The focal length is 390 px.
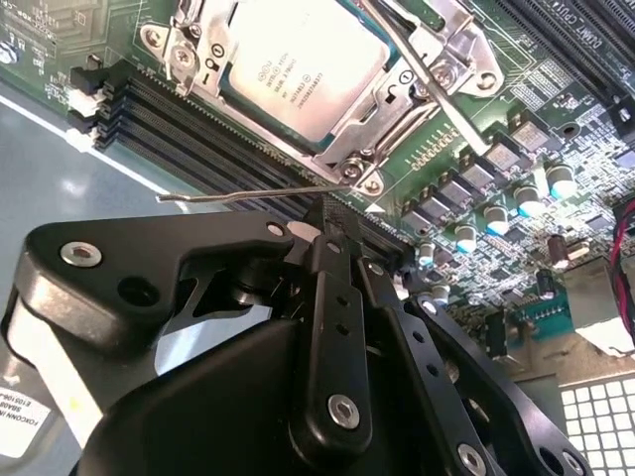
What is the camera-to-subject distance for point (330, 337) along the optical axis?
7.8 centimetres

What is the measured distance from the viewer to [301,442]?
6.0 centimetres

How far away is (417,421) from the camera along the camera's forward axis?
72mm

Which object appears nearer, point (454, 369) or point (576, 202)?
point (454, 369)

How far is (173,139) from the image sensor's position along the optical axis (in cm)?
16.2

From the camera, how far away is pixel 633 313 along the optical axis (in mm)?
140

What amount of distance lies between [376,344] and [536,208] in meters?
0.083

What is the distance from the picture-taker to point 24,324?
68 millimetres

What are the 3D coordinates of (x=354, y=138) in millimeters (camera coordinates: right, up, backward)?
(13, 34, -136)

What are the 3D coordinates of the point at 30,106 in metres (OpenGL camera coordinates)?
(-0.122, 0.056, -0.165)

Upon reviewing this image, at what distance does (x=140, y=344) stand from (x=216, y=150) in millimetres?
109

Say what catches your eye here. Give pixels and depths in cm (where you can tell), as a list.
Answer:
- cpu (299, 63): 11.9 cm
- thin silvery wire lever (247, 194)
- cover (383, 95): 12.2 cm

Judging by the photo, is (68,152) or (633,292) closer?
(633,292)

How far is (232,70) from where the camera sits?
0.127 meters

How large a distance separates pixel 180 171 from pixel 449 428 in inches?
5.95

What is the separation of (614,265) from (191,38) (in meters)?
0.173

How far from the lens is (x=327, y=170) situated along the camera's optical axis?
0.153 m

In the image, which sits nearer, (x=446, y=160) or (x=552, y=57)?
(x=552, y=57)
